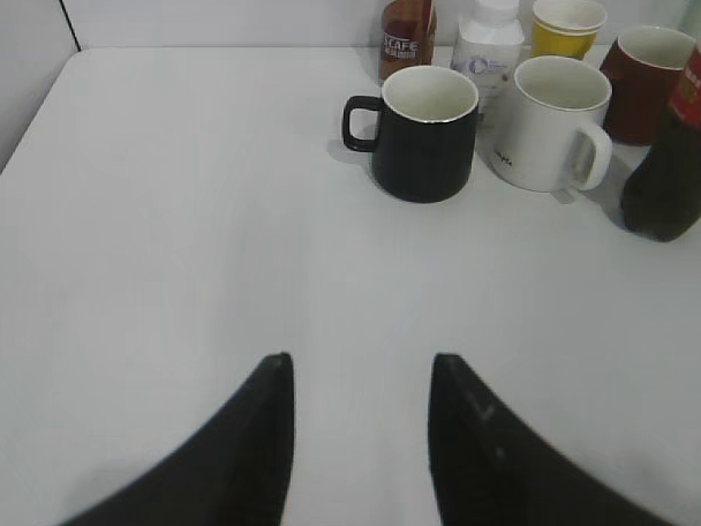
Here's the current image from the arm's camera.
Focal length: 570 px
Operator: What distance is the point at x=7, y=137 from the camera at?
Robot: 563 mm
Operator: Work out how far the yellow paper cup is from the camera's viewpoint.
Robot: 582 mm
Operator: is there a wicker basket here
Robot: nope
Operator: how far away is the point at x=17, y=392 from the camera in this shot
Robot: 370 mm
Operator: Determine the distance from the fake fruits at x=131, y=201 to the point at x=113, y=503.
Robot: can't see any fake fruits
